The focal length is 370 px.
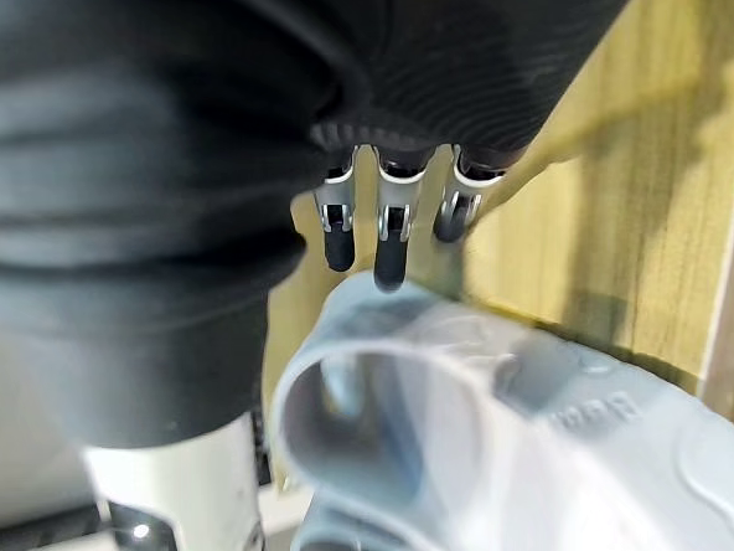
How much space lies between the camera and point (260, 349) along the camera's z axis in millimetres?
62

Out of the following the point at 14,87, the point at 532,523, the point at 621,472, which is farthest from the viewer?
the point at 532,523

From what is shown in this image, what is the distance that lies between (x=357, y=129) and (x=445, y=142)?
0.021 metres

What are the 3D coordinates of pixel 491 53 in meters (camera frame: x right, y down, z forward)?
(0.018, -0.031, 0.055)

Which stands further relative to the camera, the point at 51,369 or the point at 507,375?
the point at 507,375

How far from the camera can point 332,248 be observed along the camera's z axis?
16.7cm

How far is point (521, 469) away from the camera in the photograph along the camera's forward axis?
113 millimetres

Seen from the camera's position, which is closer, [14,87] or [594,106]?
[14,87]

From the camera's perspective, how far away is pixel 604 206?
10.5 centimetres

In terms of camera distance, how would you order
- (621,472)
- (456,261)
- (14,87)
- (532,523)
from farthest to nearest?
(456,261)
(532,523)
(621,472)
(14,87)

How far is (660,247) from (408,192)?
0.229 feet

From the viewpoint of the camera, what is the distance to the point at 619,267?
10.7 cm

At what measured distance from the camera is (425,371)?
0.498 ft

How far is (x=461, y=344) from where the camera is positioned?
13.4 cm

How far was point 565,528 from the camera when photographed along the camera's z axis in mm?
101

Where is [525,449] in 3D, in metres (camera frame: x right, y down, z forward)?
(0.047, 0.052, 0.110)

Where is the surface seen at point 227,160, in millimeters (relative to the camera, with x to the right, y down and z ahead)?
(-16, -13, 43)

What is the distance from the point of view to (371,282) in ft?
0.612

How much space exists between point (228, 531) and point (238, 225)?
5.3 centimetres

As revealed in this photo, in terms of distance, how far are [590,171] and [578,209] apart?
1.1 centimetres

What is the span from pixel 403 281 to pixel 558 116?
0.092 metres

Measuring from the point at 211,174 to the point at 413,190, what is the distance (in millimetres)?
89
